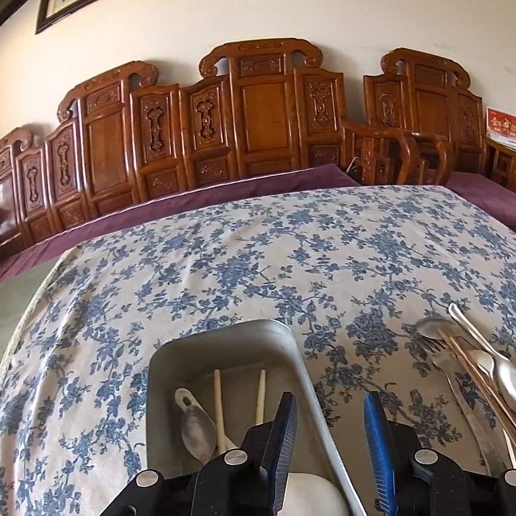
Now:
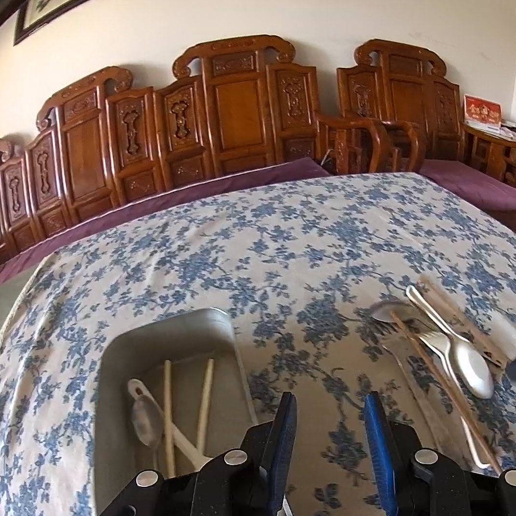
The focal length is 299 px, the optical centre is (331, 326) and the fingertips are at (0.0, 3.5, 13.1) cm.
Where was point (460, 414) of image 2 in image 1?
[503, 428]
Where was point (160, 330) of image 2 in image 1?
[212, 339]
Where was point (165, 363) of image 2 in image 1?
[215, 372]
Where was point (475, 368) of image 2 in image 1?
[515, 385]
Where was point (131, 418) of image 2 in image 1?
[180, 429]
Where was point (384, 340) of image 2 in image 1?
[434, 357]
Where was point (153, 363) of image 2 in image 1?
[199, 371]
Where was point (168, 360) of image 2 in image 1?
[217, 370]
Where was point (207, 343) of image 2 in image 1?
[261, 354]
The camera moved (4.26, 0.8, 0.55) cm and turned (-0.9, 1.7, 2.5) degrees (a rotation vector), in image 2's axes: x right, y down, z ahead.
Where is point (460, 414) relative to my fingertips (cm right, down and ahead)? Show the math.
Match in image 1: (503, 428)
Lens distortion: too large to triangulate
Depth ≈ 22.5 cm
Right of the camera ≈ 10.7 cm
Down from the camera ≈ 7.3 cm
Offset = (right, down, depth) - fingertips = (10.7, 7.3, 22.5) - (0.0, 3.5, 13.1) = (10.7, 3.8, 9.4) cm
If I closed now, would that point be between the fingertips? no
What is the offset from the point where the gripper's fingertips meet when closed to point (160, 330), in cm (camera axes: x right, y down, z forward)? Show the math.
Match in image 1: (212, 339)
Lens distortion: too large to triangulate
Depth ≈ 23.1 cm
Right of the camera ≈ -14.9 cm
Down from the camera ≈ 0.3 cm
Offset = (right, down, depth) - fingertips = (-14.9, 0.3, 23.1) - (0.0, 3.5, 13.1) = (-14.9, -3.2, 10.0) cm
If I closed now, would that point be between the fingertips? no
